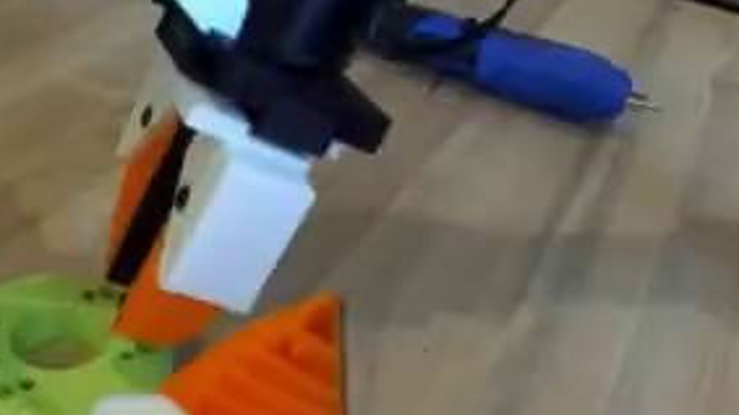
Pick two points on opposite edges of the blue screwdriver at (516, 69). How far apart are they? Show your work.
True size ≈ 4.8 cm
Opposite edges: (506, 101), (529, 34)
Size in the image = √((529 - 506)² + (101 - 34)²) = 71 px
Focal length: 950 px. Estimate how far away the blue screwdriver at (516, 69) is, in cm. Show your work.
Distance = focal length · true size / size in the image = 950 · 4.8 / 71 = 64.2 cm
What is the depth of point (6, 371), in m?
0.366
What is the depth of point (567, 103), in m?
0.652
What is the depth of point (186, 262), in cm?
33.7
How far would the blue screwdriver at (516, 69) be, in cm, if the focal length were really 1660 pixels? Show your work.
Distance = focal length · true size / size in the image = 1660 · 4.8 / 71 = 112.2 cm
